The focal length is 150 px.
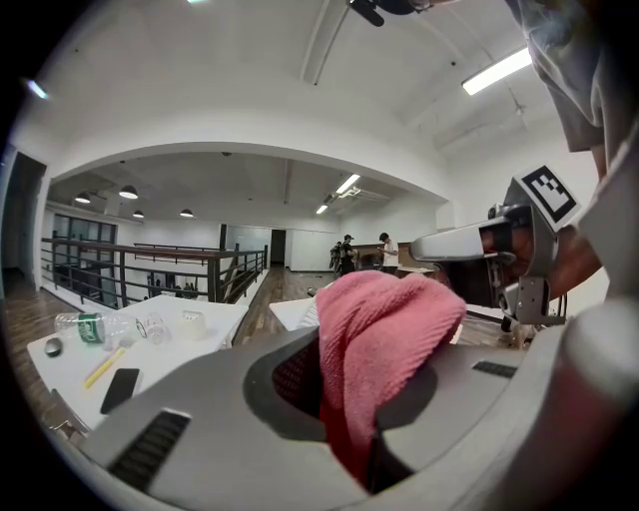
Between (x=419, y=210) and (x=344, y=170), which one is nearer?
(x=344, y=170)

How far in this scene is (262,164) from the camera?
11.135 ft

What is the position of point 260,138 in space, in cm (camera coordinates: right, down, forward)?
(-74.0, -113.5, 123.7)

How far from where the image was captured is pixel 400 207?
373.1cm

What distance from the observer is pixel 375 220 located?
4.675m

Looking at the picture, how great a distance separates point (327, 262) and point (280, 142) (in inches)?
190.88

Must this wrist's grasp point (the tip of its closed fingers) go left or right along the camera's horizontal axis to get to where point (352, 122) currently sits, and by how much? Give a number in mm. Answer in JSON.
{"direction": "right", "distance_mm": 254}

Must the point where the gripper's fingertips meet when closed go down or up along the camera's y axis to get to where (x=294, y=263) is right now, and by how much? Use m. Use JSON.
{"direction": "down", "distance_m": 0.519}

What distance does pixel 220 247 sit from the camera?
5.008m

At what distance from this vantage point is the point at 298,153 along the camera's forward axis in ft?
4.680

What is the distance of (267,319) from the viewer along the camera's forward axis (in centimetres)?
195.4

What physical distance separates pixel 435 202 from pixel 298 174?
3.575 metres

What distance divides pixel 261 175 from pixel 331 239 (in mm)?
3405

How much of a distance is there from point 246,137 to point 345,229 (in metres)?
5.318

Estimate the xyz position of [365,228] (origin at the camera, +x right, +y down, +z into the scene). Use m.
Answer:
(1.161, -0.735, 5.122)

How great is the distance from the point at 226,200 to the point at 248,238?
5.376 feet

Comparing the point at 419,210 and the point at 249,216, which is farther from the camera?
the point at 249,216

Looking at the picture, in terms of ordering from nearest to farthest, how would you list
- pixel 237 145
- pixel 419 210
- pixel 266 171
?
1. pixel 237 145
2. pixel 419 210
3. pixel 266 171

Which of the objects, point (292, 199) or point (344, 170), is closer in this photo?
point (344, 170)

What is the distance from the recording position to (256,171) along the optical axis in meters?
3.683

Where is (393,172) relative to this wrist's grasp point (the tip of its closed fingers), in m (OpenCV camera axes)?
(0.805, -1.078, 1.678)

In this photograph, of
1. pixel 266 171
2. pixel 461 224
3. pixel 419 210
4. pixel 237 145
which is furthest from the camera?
pixel 266 171

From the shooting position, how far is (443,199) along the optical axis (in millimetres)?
2227

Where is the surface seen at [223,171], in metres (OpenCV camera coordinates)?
(-3.094, -2.211, 3.406)

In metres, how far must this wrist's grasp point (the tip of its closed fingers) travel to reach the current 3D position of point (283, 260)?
6.012

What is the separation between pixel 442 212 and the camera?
7.846 feet

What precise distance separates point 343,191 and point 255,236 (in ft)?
12.537
